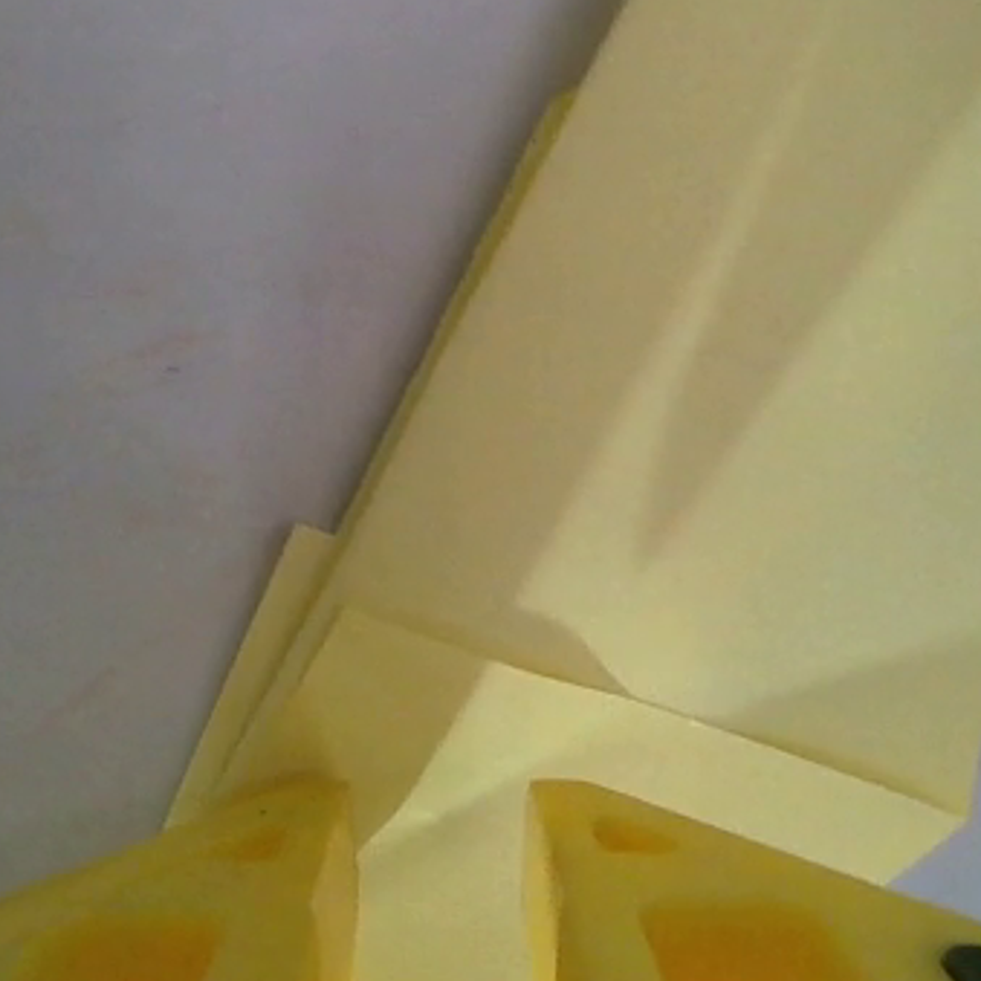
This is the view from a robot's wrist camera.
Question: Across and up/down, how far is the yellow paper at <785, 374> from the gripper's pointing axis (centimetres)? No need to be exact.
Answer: right 3 cm, then up 3 cm

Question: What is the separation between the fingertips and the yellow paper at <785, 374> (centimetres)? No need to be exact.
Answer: 6 cm

